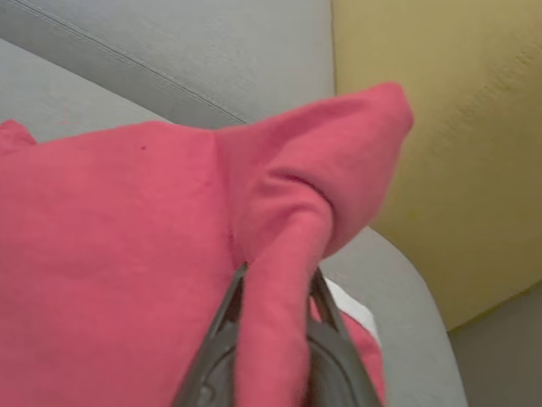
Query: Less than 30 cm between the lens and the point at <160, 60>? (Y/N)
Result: N.
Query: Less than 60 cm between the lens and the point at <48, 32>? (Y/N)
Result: Y.
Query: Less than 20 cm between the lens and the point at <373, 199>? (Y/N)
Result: Y.
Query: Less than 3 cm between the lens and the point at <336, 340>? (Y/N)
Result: N.
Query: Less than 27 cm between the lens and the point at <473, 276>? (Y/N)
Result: N.
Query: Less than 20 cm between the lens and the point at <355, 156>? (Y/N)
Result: Y.
